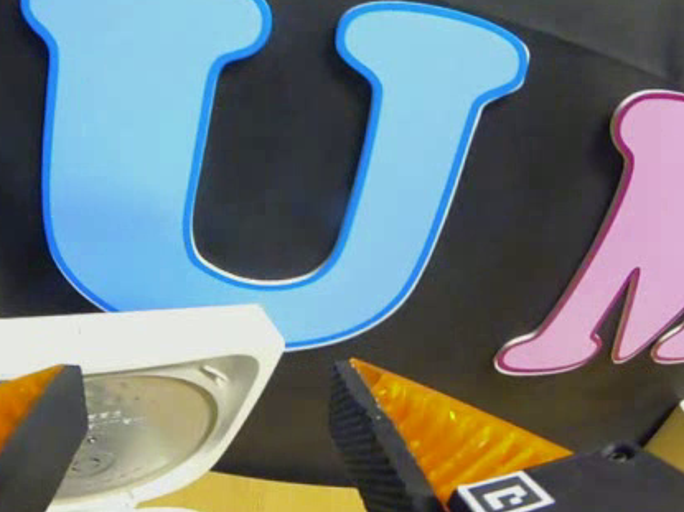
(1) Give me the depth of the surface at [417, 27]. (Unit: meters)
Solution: about 0.301 meters
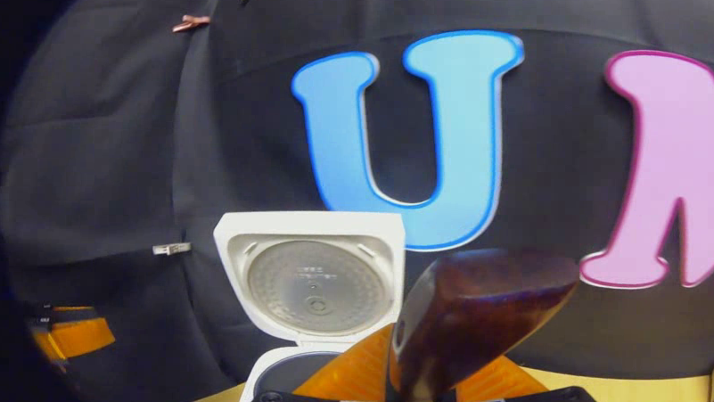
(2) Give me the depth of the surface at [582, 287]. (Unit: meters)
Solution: about 0.247 meters
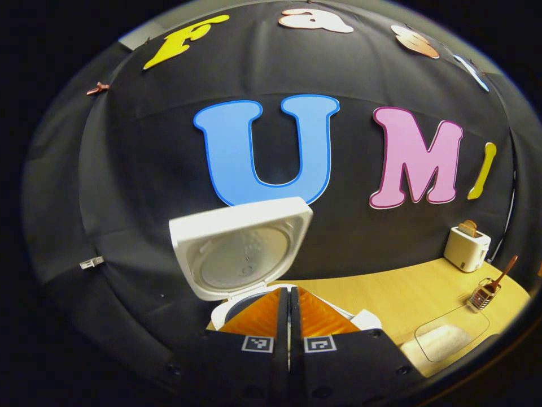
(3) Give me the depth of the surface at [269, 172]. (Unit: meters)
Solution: about 0.410 meters
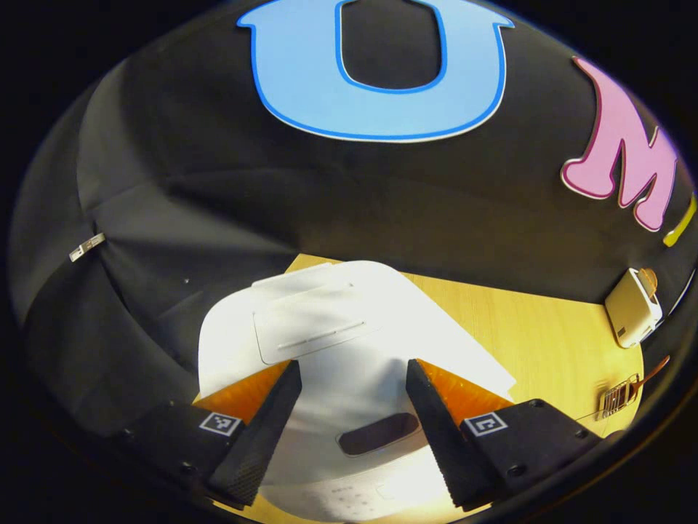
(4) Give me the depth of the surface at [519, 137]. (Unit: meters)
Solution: about 0.086 meters
